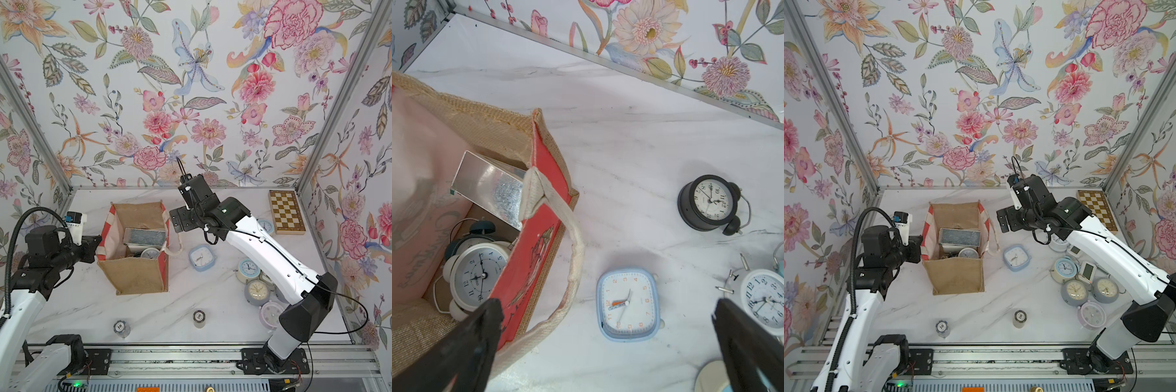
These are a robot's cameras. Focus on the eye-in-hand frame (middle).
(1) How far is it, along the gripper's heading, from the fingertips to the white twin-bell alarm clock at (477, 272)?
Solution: 5.3 in.
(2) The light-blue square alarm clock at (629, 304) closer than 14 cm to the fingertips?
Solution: no
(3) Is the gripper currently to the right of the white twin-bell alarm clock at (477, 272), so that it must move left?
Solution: yes
